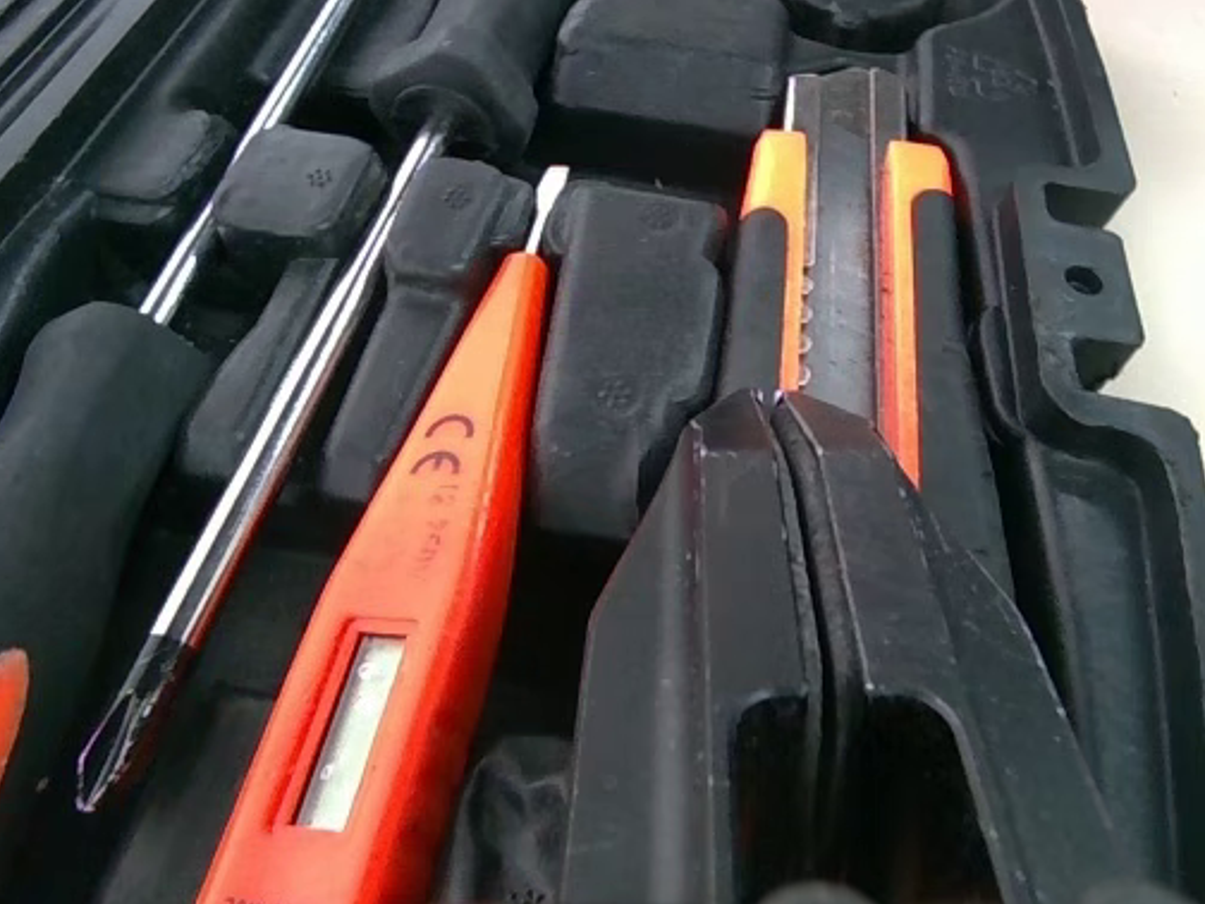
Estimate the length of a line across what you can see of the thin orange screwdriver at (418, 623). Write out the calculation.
Physical span ≈ 1.7 cm
Endpoints: (324, 587), (493, 653)
Apparent span = √((493 - 324)² + (653 - 587)²) = 181 px
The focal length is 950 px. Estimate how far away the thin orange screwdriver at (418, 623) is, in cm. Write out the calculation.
Depth = focal length · physical span / apparent span = 950 · 1.7 / 181 = 8.9 cm
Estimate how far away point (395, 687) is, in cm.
8.4
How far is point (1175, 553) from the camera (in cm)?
9.4
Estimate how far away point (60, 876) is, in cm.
8.2
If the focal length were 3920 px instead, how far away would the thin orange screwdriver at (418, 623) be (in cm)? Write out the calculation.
Depth = focal length · physical span / apparent span = 3920 · 1.7 / 181 = 36.8 cm
